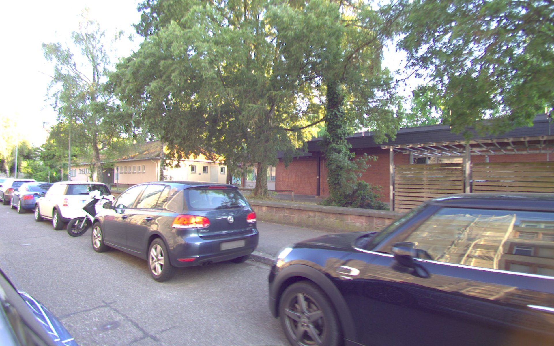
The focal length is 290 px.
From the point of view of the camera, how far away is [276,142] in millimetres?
10335

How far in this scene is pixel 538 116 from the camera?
788cm

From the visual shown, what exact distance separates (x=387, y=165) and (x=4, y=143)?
67108mm

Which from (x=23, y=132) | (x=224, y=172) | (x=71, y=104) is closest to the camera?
(x=71, y=104)

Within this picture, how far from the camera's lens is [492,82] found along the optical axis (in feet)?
16.0

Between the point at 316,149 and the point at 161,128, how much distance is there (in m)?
10.4

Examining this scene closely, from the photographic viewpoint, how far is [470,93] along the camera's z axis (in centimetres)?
595

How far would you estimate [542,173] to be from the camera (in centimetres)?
669

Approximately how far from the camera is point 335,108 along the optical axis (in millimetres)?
11916

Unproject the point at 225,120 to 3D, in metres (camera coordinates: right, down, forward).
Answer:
(-1.93, -2.04, 11.78)

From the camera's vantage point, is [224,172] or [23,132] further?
[23,132]

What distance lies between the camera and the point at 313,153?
2061 centimetres

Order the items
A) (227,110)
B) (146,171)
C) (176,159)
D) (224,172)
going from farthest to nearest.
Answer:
(224,172)
(146,171)
(176,159)
(227,110)

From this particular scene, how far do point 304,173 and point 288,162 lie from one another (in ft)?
15.6

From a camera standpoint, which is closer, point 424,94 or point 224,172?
point 424,94

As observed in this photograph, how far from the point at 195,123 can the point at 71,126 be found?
594 inches

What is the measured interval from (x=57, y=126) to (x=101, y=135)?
172 inches

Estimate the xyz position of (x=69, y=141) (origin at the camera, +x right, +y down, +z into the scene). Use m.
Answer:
(-15.62, -2.30, 22.19)

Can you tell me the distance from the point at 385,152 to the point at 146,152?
90.2ft

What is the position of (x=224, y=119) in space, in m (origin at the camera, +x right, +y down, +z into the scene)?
(-2.02, -2.15, 12.05)

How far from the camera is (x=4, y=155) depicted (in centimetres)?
5171

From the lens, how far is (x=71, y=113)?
20752 millimetres
